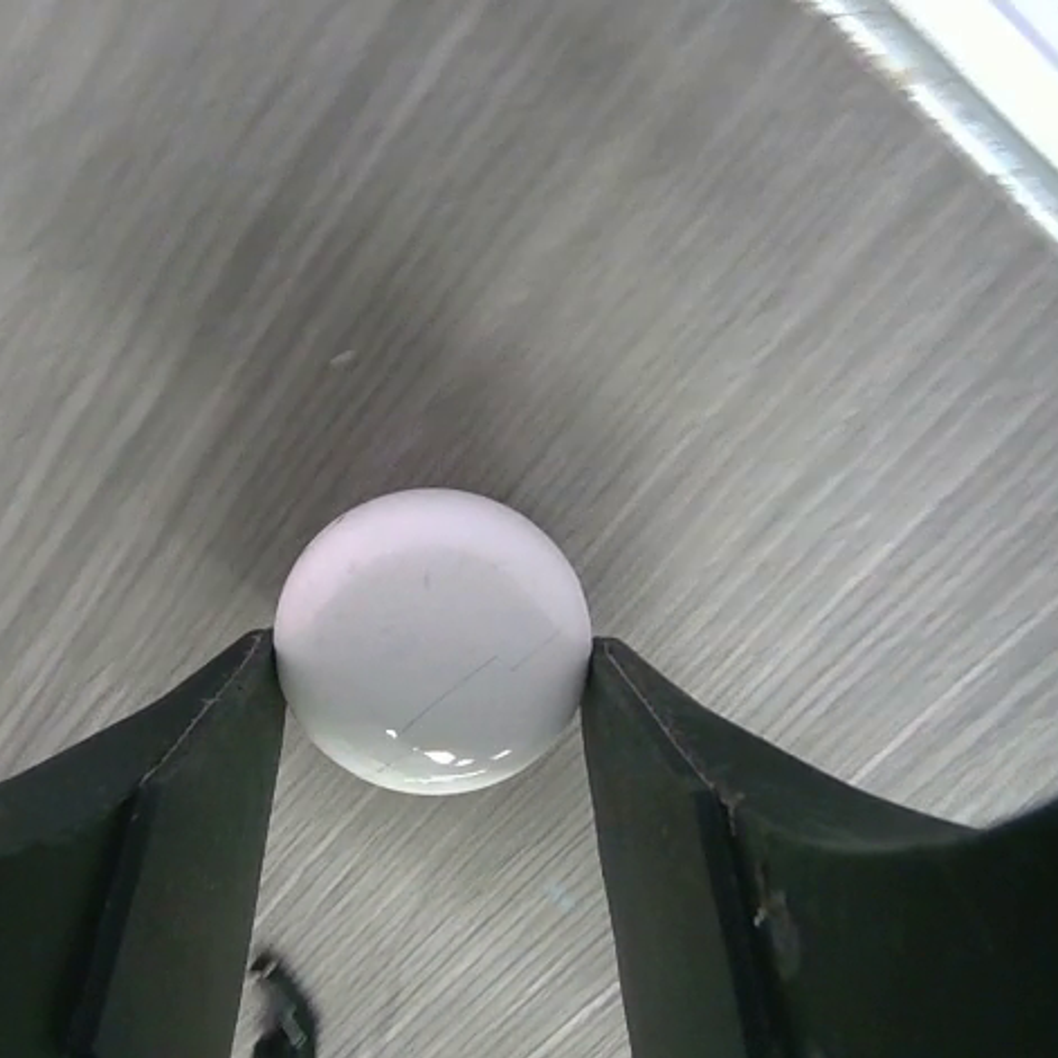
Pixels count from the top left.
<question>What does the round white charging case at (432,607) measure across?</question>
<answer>approximately 49 mm</answer>
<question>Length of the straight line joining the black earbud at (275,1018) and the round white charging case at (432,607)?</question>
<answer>approximately 113 mm</answer>
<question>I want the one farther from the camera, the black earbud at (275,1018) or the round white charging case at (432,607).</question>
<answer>the black earbud</answer>
